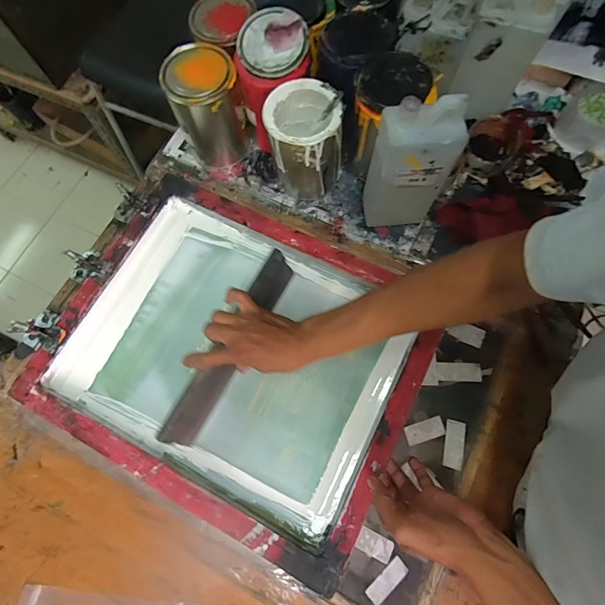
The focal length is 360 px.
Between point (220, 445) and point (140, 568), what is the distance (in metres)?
0.178

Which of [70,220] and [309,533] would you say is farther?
[70,220]

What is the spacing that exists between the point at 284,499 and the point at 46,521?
32.3 cm

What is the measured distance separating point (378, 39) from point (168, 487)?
2.220 ft

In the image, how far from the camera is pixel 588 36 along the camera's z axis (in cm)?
59.1

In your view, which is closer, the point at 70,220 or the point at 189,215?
the point at 189,215

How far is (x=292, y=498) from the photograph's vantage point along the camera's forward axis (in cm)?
47.9

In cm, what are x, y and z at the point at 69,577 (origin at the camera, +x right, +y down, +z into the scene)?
(-30.0, 35.4, 46.3)

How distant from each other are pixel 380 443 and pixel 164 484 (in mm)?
282

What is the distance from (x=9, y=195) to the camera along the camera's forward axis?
4.920 feet

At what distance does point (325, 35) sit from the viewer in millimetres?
528

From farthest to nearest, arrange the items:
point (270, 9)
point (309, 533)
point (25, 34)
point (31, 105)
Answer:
point (31, 105), point (25, 34), point (270, 9), point (309, 533)

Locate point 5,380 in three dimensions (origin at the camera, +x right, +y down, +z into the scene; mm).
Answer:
(-446, 117, 541)

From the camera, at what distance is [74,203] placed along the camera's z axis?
57.42 inches

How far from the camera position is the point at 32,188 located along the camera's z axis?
151.7cm

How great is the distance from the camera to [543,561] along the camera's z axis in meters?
0.341

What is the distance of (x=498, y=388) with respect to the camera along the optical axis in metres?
0.516

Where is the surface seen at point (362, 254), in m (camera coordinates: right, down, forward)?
(0.096, -0.077, 0.577)

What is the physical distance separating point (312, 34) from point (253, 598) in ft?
2.598

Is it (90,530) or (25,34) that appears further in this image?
(25,34)

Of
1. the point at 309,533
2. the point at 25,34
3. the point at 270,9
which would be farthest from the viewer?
the point at 25,34

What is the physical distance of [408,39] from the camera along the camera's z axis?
0.481 metres

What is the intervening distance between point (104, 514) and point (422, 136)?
630 millimetres
